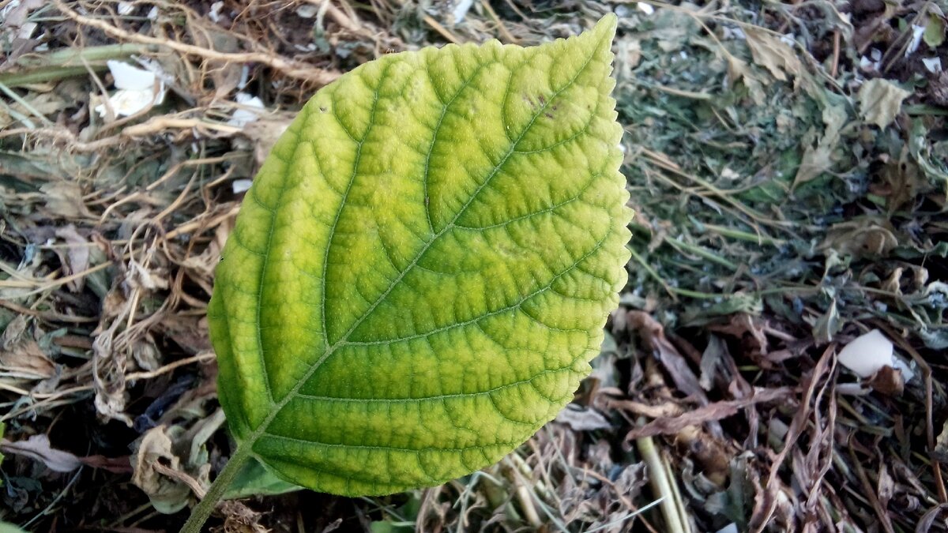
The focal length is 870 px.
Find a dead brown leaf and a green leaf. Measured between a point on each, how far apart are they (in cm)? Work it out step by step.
Dead brown leaf: pixel (707, 414), depth ≈ 28.1 cm
Green leaf: pixel (425, 265), depth ≈ 19.0 cm
Difference in the image plane ≈ 9.9 cm
Depth difference = 28.1 − 19.0 = 9.1 cm
Distance = √(difference in the image plane² + depth difference²) = √(9.9² + 9.1²) = 13.4 cm
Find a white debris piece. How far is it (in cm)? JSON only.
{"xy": [133, 89], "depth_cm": 27.2}
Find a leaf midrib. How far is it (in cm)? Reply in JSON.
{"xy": [407, 270], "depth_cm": 19.1}
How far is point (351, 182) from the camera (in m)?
0.191
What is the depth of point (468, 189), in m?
0.188
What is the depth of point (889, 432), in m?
0.285
